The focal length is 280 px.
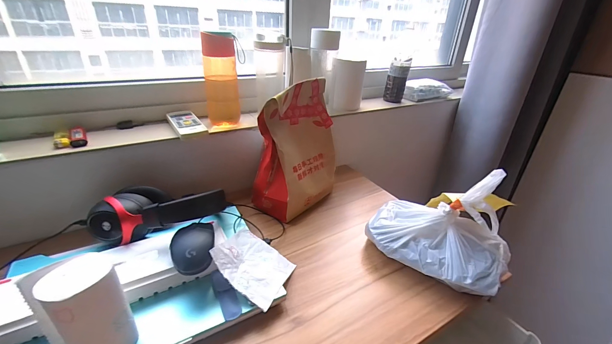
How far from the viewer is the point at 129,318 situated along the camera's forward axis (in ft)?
1.089

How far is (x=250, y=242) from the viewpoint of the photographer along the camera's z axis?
1.608ft

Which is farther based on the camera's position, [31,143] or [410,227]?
[31,143]

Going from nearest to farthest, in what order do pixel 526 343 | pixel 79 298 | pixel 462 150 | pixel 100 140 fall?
pixel 79 298, pixel 526 343, pixel 100 140, pixel 462 150

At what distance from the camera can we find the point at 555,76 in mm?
878

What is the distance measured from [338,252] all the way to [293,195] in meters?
0.145

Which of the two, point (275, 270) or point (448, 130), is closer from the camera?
point (275, 270)

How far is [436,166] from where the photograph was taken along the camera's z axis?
40.62 inches

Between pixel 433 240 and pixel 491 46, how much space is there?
28.91 inches

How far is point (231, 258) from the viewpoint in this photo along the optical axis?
0.431 m

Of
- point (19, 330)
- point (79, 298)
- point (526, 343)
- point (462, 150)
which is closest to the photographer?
point (79, 298)

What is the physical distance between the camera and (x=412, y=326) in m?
0.411

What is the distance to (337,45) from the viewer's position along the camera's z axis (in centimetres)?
69.1

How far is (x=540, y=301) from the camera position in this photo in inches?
43.48

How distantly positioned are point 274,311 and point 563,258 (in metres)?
1.182

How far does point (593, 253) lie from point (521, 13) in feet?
2.742

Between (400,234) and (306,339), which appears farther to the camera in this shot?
(400,234)

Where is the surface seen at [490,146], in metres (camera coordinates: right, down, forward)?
(0.592, -0.081, 0.905)

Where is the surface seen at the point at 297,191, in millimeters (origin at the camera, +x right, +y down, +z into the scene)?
(-18, 42, 590)

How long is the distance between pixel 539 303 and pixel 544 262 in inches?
6.63

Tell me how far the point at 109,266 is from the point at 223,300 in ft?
0.528

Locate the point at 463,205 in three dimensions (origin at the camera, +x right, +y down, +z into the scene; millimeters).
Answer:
(249, 52, 447)

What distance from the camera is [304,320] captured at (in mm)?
412
